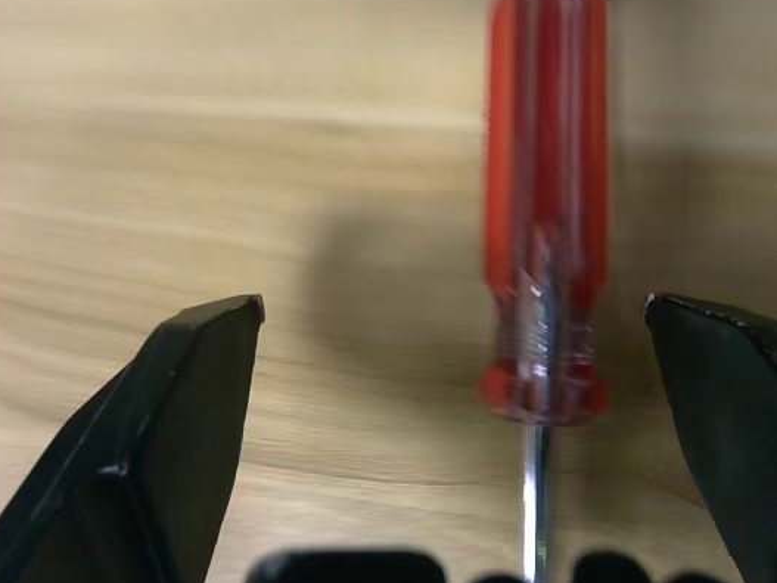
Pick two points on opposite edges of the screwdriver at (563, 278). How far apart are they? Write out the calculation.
Physical size ~ 2.0 cm
Edge pixels: (487, 278), (605, 278)
Size in pixels = 605 - 487 = 118 px
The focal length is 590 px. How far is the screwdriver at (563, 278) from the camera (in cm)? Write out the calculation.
Distance from the camera = focal length * physical size / size in pixels = 590 * 2.0 / 118 = 10.0 cm
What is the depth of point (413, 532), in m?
0.11
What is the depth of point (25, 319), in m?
0.14
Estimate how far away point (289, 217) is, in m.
0.13
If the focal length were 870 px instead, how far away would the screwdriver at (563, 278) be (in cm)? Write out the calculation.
Distance from the camera = focal length * physical size / size in pixels = 870 * 2.0 / 118 = 14.7 cm
